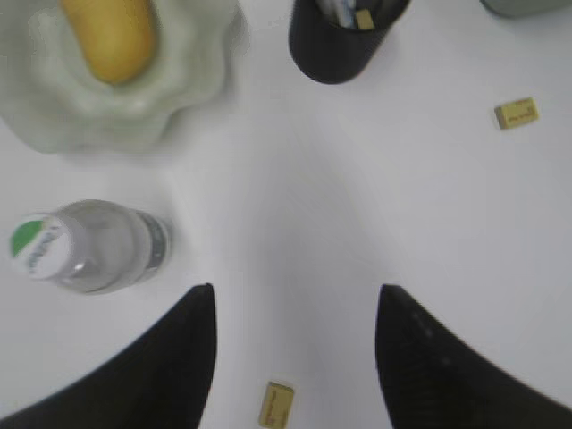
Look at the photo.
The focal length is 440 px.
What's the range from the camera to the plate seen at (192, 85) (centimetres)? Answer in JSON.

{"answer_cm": 35.0}

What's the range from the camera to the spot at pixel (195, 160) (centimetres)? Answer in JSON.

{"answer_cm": 38.0}

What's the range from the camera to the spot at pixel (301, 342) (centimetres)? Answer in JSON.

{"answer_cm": 37.5}

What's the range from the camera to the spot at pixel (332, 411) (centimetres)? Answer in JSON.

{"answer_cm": 37.2}

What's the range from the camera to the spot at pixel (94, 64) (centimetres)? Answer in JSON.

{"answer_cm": 33.9}

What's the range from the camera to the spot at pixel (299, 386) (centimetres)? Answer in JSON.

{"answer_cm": 37.2}

